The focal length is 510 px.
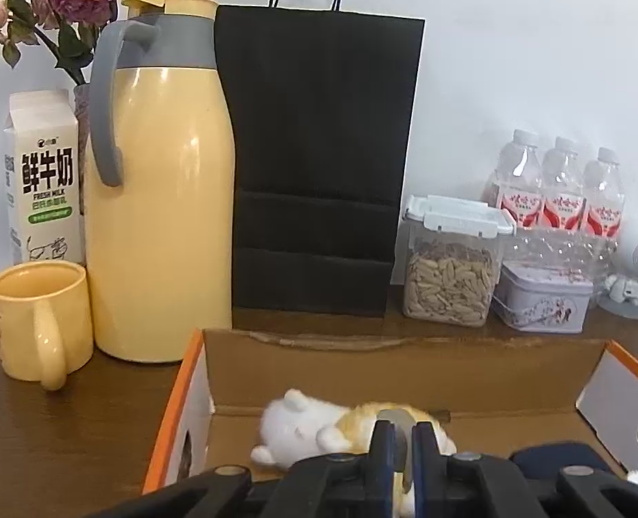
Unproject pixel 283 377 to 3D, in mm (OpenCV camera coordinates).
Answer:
(-27, 85, 366)

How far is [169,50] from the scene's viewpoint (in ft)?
1.263

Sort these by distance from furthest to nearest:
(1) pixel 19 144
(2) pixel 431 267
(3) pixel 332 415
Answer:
(2) pixel 431 267 → (1) pixel 19 144 → (3) pixel 332 415

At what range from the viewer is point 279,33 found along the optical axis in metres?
0.504

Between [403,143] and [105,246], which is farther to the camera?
[403,143]

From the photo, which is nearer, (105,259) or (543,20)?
(105,259)

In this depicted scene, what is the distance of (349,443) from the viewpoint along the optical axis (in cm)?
22.1

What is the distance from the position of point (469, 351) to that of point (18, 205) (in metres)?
0.451

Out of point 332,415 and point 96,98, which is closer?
point 332,415

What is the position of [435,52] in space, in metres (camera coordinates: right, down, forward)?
(0.137, -0.264, 0.598)

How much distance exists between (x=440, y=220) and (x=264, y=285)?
0.203 m

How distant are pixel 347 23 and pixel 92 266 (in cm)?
34.1

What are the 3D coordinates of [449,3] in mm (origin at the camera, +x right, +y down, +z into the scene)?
(152, -328, 577)

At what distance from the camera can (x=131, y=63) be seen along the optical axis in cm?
38.3

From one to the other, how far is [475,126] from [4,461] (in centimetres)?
62.2

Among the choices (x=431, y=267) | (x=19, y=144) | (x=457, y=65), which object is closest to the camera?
(x=19, y=144)

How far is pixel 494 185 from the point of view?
0.625 meters

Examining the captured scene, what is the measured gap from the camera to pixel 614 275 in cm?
65.0

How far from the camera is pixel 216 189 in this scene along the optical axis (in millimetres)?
434

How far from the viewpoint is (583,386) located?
38.5cm

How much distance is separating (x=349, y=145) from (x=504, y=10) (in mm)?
292

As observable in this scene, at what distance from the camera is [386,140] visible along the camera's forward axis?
520 millimetres

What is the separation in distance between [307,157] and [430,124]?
18.8 centimetres
